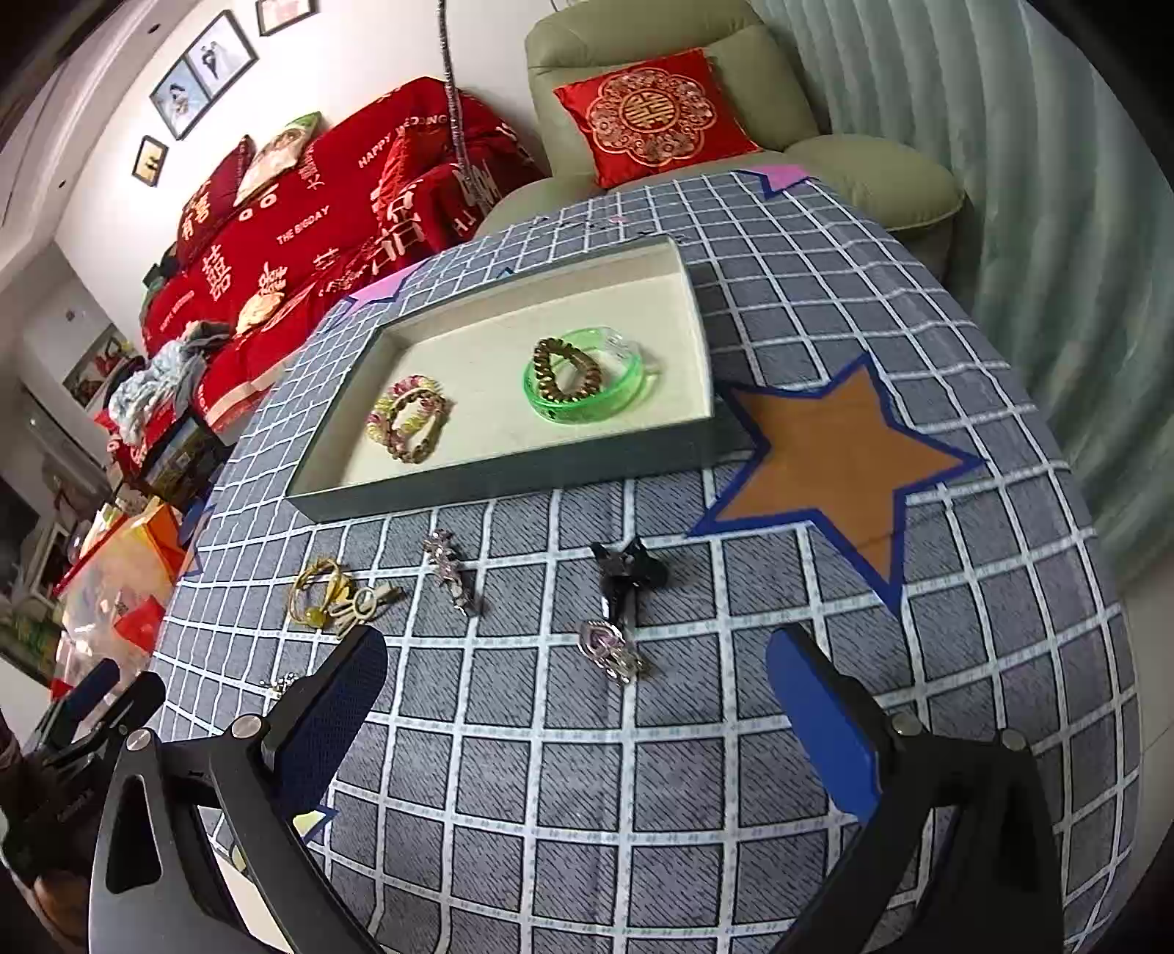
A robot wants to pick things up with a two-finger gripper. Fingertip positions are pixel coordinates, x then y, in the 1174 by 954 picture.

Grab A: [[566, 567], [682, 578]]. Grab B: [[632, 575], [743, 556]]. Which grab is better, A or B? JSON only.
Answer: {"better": "A", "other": "finger_hits_object"}

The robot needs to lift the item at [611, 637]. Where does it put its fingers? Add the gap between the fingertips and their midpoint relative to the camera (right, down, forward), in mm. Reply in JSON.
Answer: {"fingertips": [[591, 607], [646, 612]], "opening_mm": 25, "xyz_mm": [18, 46, 190]}

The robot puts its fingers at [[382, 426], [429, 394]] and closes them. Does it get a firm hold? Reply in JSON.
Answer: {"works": false, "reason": "too_narrow"}

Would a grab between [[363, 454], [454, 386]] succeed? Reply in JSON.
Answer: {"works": true}

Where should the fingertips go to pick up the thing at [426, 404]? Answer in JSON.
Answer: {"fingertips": [[365, 452], [453, 387]]}

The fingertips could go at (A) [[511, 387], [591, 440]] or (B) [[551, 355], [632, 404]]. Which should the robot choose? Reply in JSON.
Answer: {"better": "B", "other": "slips"}

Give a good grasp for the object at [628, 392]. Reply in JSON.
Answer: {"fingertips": [[519, 404], [649, 351]]}

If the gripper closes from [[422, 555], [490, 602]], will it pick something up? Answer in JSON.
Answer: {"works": false, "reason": "slips"}

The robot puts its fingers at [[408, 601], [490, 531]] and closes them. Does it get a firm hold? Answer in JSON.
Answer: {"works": true}

